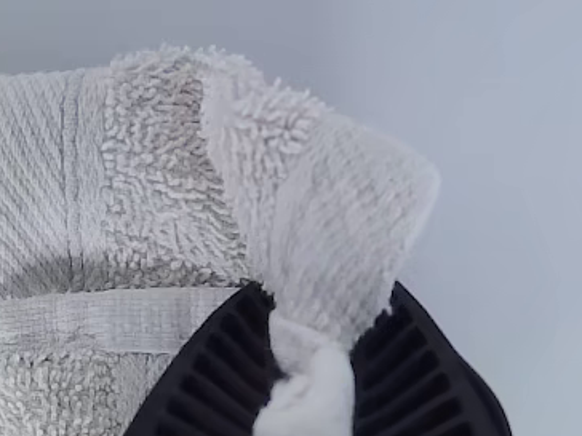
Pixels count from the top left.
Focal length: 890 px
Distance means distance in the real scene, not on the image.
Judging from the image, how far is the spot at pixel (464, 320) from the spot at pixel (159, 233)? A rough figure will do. roughly 5 cm
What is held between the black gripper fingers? A corner of the white towel is between the gripper fingers.
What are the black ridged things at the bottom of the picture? Gripper fingers
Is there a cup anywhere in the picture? No, there is no cup in the picture.
